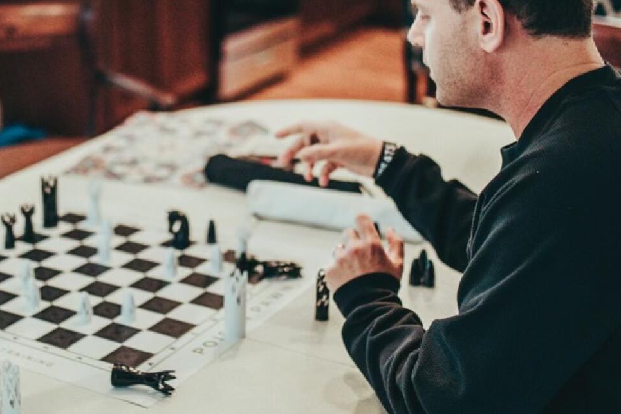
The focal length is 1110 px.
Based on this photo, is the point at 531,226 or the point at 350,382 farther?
the point at 350,382

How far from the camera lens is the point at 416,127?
8.44 ft

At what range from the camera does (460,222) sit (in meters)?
1.82

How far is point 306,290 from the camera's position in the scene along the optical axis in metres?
1.80

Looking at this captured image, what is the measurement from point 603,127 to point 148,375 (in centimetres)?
65

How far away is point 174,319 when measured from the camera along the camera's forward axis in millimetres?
1673

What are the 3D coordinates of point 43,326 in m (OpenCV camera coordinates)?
(-0.40, 0.18, 1.64)

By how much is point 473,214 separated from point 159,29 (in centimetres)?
317

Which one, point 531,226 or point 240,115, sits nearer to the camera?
point 531,226

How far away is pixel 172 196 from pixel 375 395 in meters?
0.83

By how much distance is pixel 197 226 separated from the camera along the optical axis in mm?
2038

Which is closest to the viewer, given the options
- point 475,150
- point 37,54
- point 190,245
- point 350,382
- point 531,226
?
point 531,226

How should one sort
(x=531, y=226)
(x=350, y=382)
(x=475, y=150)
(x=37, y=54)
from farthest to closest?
(x=37, y=54)
(x=475, y=150)
(x=350, y=382)
(x=531, y=226)

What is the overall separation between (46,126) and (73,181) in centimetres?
242

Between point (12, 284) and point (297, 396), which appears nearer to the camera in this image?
point (297, 396)

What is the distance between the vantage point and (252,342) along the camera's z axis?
1.61 meters

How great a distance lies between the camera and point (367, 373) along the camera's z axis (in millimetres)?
1424

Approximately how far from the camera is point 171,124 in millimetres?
2578

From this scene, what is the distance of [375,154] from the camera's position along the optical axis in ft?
6.30

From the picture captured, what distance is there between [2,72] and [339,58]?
7.25 feet

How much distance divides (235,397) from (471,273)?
14.1 inches

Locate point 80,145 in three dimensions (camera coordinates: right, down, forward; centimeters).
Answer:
(-54, -14, 258)

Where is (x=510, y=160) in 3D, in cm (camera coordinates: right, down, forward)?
(24, -6, 138)
